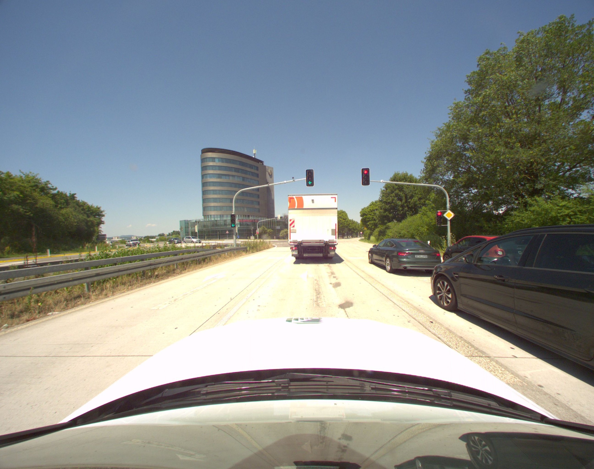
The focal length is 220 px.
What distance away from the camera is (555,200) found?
1197 cm

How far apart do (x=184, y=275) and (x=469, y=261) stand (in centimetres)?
904

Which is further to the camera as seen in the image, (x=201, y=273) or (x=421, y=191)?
(x=421, y=191)

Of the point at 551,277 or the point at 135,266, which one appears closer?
the point at 551,277

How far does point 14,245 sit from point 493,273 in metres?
38.5

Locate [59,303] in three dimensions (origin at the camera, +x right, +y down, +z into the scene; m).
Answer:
(-5.52, 1.58, 5.08)

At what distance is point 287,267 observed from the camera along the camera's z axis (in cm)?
1063

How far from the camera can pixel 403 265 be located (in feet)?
26.4

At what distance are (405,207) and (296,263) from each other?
117 ft

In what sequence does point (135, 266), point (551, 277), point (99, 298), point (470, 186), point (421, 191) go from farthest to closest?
point (421, 191) > point (470, 186) > point (135, 266) > point (99, 298) > point (551, 277)

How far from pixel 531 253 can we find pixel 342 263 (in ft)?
29.7

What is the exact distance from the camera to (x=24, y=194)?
25016 mm

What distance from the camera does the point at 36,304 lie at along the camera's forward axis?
492 centimetres

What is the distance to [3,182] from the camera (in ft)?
69.7

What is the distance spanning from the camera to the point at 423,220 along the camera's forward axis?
27383 mm

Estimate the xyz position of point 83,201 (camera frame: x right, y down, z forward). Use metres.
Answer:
(-51.51, -7.34, 52.50)

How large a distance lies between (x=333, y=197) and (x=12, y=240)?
116 ft

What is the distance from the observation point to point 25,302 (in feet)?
16.5

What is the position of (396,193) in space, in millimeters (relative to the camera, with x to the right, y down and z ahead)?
(17677, -7283, 41147)

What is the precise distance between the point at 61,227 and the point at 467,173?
49.1 m

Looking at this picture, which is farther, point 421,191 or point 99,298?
point 421,191

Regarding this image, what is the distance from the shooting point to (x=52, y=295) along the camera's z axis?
5.44 metres

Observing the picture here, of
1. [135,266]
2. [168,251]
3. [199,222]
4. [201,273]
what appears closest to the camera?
[135,266]
